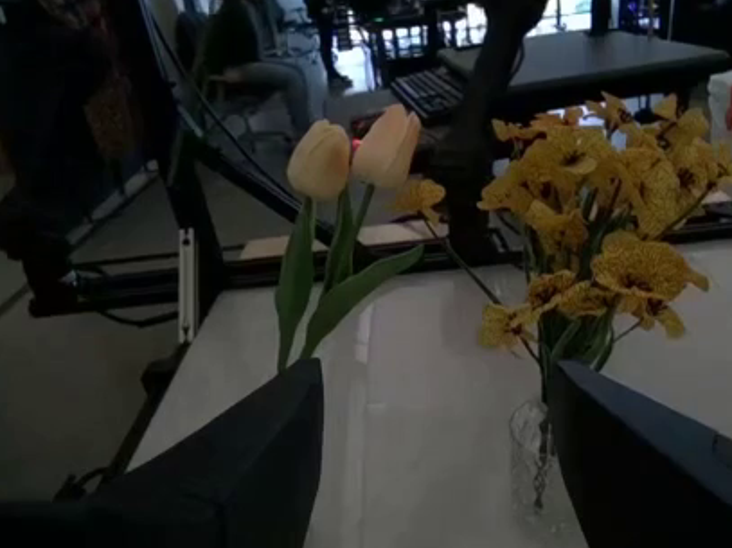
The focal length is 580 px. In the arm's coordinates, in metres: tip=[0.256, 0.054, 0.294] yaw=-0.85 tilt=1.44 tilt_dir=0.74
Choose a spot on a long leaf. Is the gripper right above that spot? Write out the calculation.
Long leaf: at (348, 295)
Spot straight below the gripper: below the image
Gap right in the image ≈ -0.044 m
Gap up in the image ≈ 0.179 m
Image right, in the arm's axes = (cos(yaw), sin(yaw)) = (cos(-0.85), sin(-0.85)) = (0.660, -0.751)
Image up, in the arm's axes = (-sin(yaw), cos(yaw)) = (0.751, 0.660)
Move = gap right · image right + gap up · image up = -0.044 · (0.660, -0.751) + 0.179 · (0.751, 0.660) = (0.105, 0.151) m
Target = tip + move = (0.256, 0.054) + (0.105, 0.151) = (0.361, 0.205) m
Distance to move = √(0.105² + 0.151²) = 0.184 m
Lined up (within 0.02 m)? 0.184 ≥ 0.02, so no
